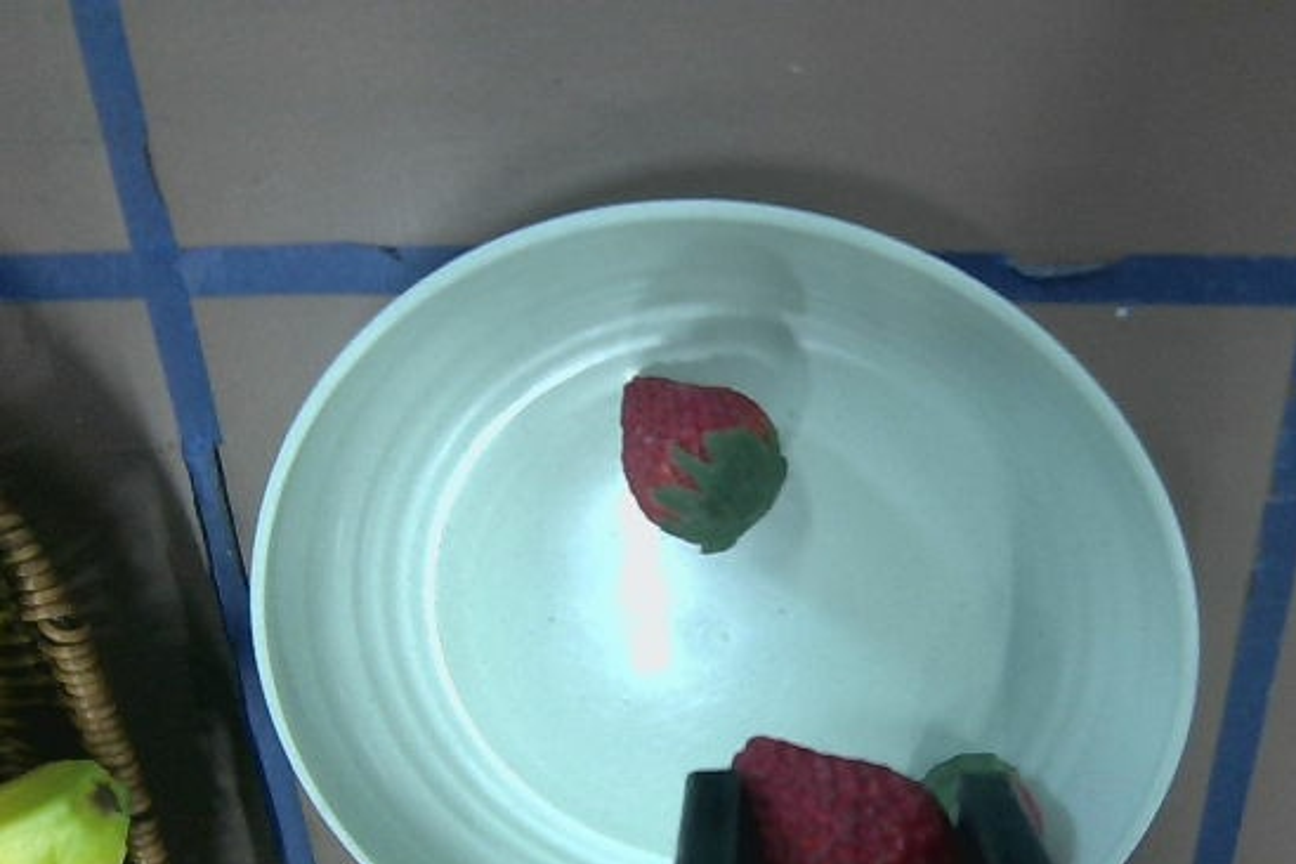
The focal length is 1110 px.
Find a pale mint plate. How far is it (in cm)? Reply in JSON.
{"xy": [506, 666], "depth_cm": 25.4}
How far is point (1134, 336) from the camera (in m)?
0.220
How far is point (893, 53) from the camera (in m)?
0.200
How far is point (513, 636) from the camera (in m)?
0.250
